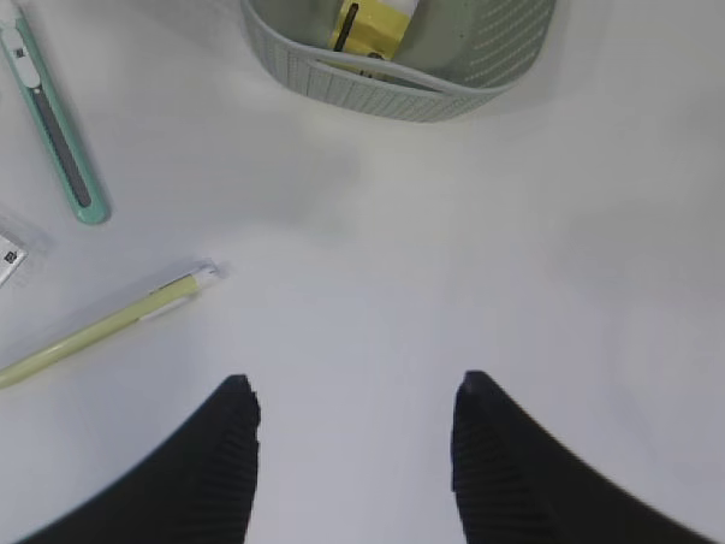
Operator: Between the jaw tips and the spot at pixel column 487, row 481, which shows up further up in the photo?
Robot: The jaw tips are further up in the photo.
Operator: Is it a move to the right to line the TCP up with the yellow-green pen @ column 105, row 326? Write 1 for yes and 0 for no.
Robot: 0
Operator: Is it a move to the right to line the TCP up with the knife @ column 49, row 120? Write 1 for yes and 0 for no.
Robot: 0
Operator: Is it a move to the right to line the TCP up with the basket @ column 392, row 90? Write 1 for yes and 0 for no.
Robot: 1
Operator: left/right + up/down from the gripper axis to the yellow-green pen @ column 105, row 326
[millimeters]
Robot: Move 127 mm to the left and 85 mm down.
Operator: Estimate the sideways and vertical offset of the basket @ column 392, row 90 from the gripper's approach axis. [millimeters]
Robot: Aligning the claw with the basket @ column 392, row 90 in gripper coordinates takes 23 mm to the right and 33 mm up.
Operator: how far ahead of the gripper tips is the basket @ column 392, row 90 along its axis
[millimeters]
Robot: 191 mm in the pointing direction.
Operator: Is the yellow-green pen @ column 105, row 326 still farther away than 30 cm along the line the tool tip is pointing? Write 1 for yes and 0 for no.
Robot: 0
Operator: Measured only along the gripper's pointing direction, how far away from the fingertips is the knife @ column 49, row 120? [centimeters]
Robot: Roughly 22.7 cm.
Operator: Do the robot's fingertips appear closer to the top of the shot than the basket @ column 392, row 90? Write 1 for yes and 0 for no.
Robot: 0.
